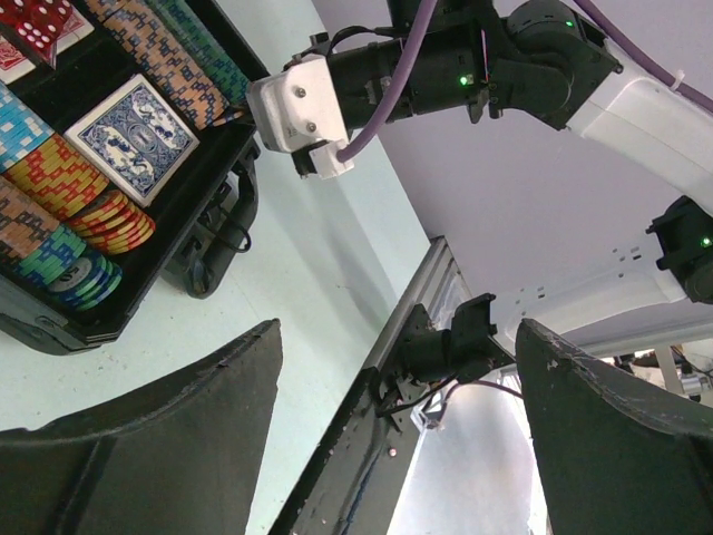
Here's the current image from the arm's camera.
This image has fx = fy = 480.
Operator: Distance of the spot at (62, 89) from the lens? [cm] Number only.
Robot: 33.4
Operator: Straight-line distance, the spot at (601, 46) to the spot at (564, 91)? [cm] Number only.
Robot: 5.0
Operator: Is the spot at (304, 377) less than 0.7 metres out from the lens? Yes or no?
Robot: Yes
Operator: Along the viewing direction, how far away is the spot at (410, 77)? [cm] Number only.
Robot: 33.1
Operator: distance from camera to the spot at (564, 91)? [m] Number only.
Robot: 0.309
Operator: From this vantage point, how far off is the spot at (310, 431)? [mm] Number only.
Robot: 460
